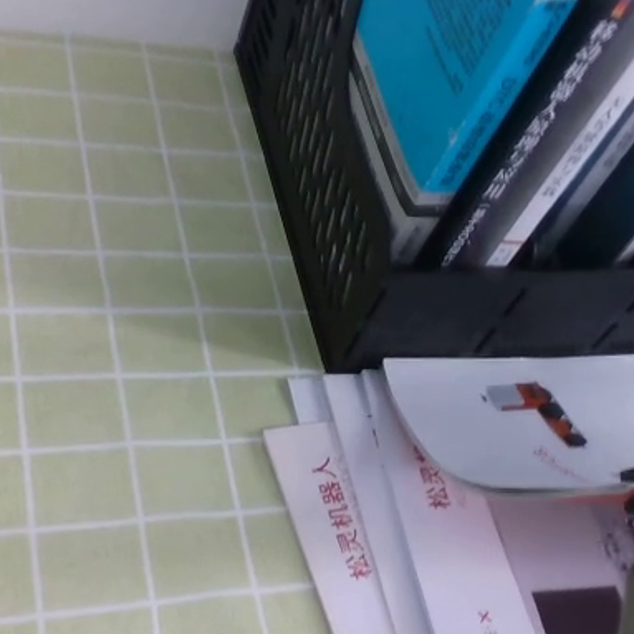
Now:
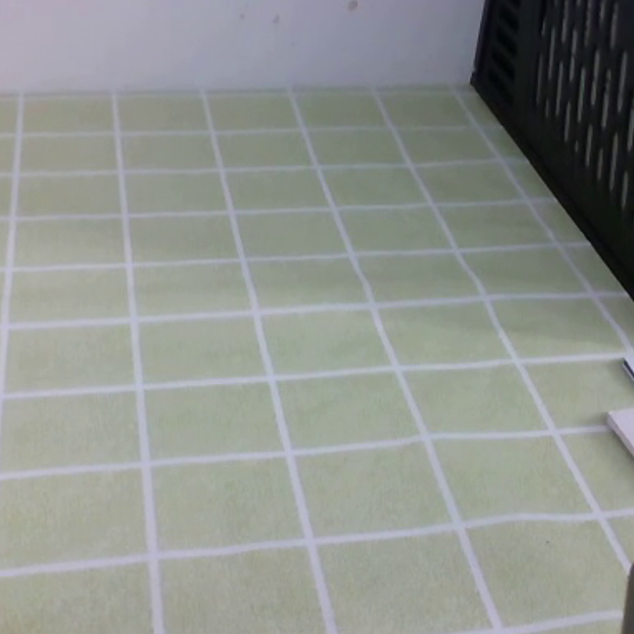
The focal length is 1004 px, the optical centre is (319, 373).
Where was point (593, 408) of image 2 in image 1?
[256, 421]
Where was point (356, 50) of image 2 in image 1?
[132, 12]
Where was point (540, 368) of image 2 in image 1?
[227, 381]
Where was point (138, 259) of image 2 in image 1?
out of view
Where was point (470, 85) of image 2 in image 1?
[233, 54]
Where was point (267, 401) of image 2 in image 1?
[13, 401]
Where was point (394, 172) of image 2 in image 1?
[149, 159]
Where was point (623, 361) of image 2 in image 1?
[286, 381]
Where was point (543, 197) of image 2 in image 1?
[267, 202]
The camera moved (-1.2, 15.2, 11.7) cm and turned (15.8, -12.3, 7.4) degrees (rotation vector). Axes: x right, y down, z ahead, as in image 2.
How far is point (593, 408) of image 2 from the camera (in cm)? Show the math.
In image 1: (256, 421)
Lens distortion: small
Without the rotation = (256, 421) rotated by (-15.8, 12.3, -7.4) degrees = (502, 706)
Parallax in y = 706 − 408 = 298 px
Pixels from centre = 706 − 373 = 333 px
Depth = (focal length × move down − pixels from centre × move ahead) ÷ parallax = (1004 × 15.2 − 333 × 11.7) ÷ 298 = (15260.8 − 3896.1) ÷ 298 = 11364.7 ÷ 298 = 38.1 cm
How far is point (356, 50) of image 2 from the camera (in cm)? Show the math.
In image 1: (132, 12)
Lens distortion: small
Without the rotation = (132, 12) rotated by (-15.8, 12.3, -7.4) degrees = (330, 319)
Parallax in y = 319 − 50 = 269 px
Pixels from centre = 319 − 373 = -54 px
Depth = (focal length × move down − pixels from centre × move ahead) ÷ parallax = (1004 × 15.2 − (-54) × 11.7) ÷ 269 = (15260.8 − (-631.8)) ÷ 269 = 15892.6 ÷ 269 = 59.1 cm
